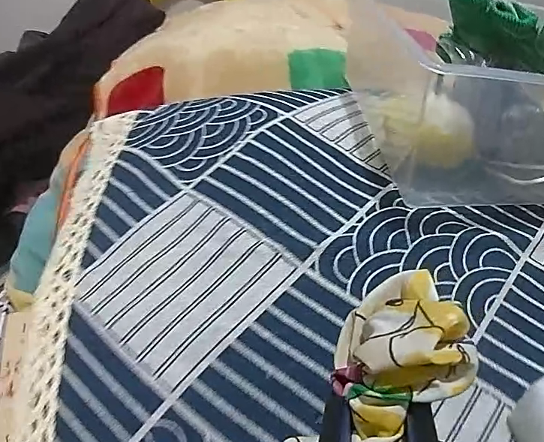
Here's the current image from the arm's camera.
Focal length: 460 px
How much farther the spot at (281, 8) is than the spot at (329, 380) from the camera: 53.5 cm.
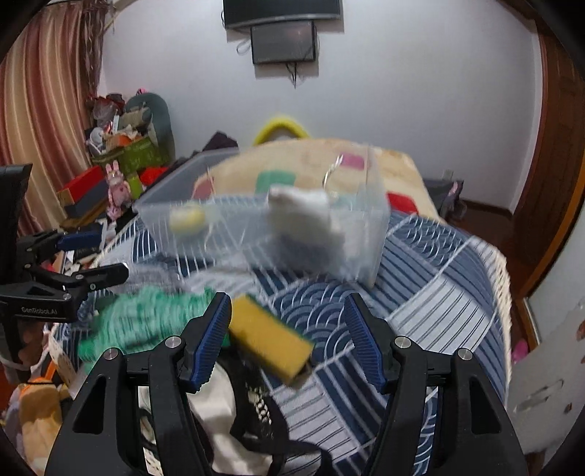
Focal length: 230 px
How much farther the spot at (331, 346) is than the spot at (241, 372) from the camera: 2.1 cm.
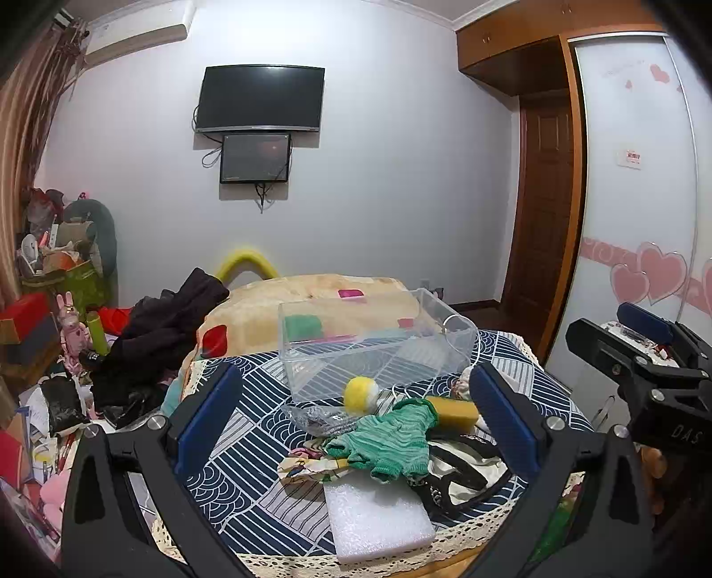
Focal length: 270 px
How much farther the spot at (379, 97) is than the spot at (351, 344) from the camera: 102.3 cm.
